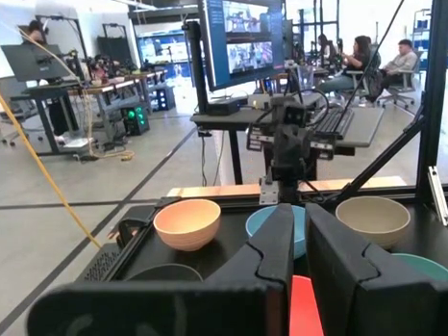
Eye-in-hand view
Does the part of the keyboard at <331, 128> fall inside the right half of the frame? -> yes
From which side should air be blown at the keyboard at <331, 128> to move it away from the photo's middle, right or left? -> left
